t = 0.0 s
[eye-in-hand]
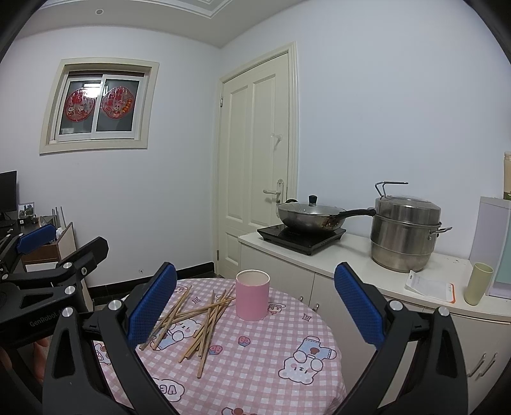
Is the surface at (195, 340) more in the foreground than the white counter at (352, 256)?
yes

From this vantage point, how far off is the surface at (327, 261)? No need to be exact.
Depth: 626 millimeters.

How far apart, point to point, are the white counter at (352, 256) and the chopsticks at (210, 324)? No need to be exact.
My estimate is 556 millimeters.

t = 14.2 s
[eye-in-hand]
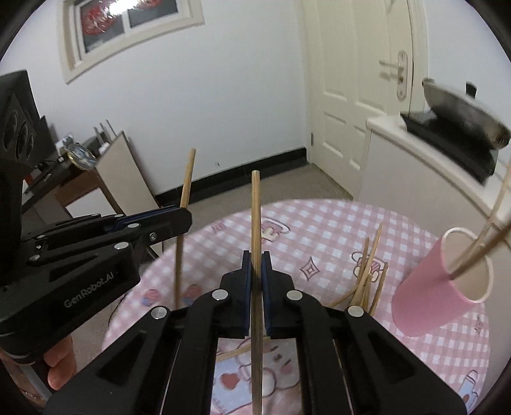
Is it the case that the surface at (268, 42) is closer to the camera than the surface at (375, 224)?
no

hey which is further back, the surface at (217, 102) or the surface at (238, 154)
That would be the surface at (238, 154).

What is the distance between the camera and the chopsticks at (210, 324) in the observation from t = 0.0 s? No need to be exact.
Roughly 396 millimeters.

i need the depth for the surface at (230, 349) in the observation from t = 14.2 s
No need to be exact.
I'd say 173 millimeters.

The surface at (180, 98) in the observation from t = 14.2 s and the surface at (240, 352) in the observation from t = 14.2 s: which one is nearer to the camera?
The surface at (240, 352) in the observation from t = 14.2 s is nearer.

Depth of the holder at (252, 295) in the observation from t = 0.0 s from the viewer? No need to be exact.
About 412 millimeters from the camera.

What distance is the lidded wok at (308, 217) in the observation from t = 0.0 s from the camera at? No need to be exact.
Roughly 740 millimeters.

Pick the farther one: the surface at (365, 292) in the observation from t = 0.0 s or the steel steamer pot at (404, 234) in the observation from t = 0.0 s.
That would be the steel steamer pot at (404, 234) in the observation from t = 0.0 s.

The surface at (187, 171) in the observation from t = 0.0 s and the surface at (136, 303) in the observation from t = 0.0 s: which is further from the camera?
That's the surface at (187, 171) in the observation from t = 0.0 s.

